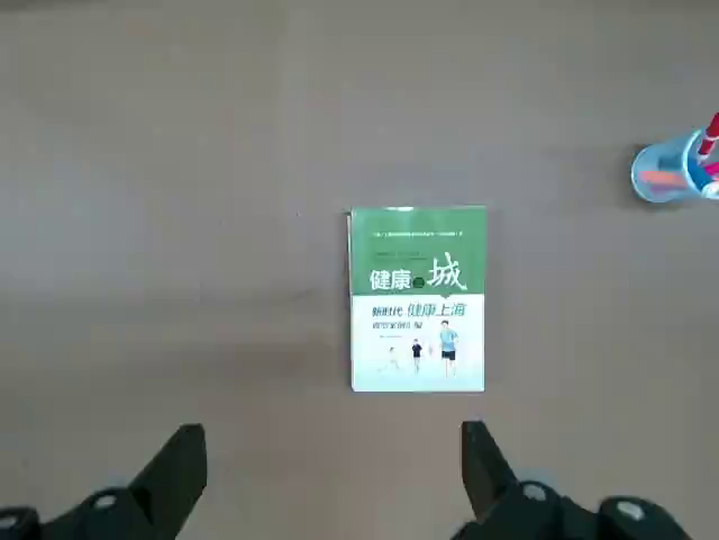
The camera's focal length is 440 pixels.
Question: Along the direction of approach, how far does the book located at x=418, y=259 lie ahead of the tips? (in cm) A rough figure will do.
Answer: 41 cm

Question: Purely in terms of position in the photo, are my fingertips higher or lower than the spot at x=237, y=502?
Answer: higher

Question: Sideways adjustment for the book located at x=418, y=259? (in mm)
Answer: 81 mm to the right

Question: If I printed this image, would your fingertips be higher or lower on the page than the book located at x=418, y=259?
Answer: lower

